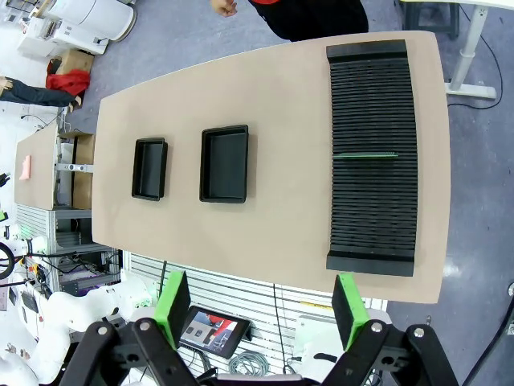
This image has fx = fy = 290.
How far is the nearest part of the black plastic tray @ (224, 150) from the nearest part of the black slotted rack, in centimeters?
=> 20.4 centimeters
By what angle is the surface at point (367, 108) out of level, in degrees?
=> 1 degree
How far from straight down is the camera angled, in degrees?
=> 28 degrees
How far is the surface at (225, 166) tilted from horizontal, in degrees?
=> 2 degrees
